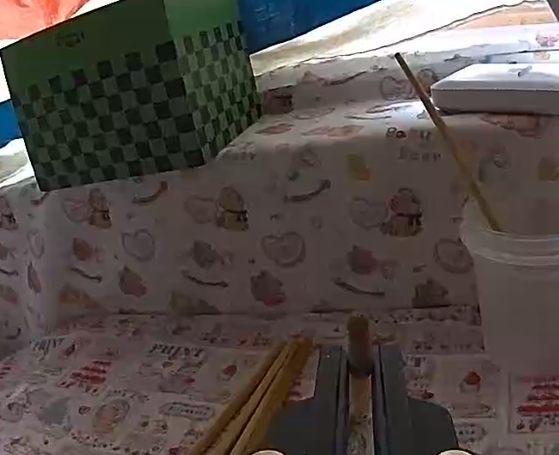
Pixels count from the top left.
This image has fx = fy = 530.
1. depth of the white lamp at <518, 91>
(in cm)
About 31.3 cm.
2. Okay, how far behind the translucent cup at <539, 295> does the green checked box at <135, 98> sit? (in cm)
About 9.8 cm.
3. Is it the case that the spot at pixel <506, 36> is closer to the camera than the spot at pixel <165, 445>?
Nope.
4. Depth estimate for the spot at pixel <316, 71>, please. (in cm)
About 45.8 cm.
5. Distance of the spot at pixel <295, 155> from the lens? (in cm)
About 37.4 cm.
